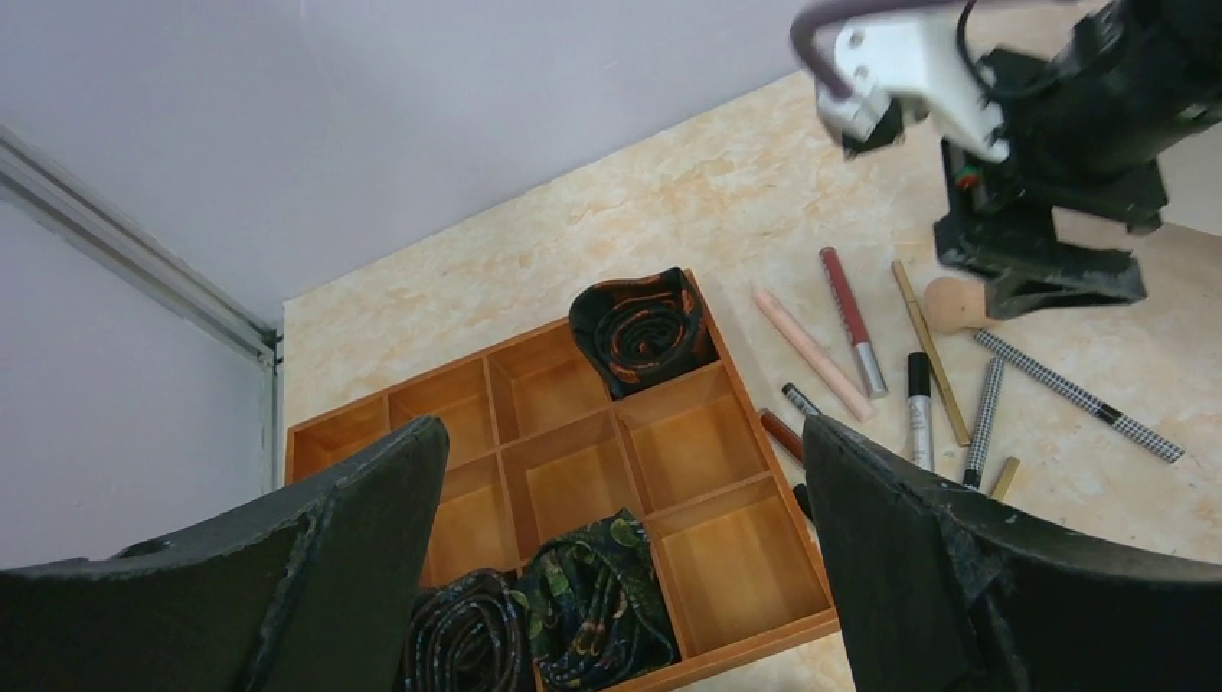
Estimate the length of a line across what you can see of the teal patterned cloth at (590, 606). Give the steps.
Real size ~ 7.7 cm
Edge pixels: (528, 630), (657, 582)
Apparent size = sqrt((657 - 528)**2 + (630 - 582)**2) = 138 px
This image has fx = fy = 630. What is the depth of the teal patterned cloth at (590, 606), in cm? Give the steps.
Distance = focal length * real size / apparent size = 630 * 7.7 / 138 = 35.2 cm
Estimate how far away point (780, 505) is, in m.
0.394
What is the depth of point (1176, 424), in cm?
37.3
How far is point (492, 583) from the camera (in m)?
0.367
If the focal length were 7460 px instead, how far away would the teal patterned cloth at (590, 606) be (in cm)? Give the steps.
Distance = focal length * real size / apparent size = 7460 * 7.7 / 138 = 416.2 cm
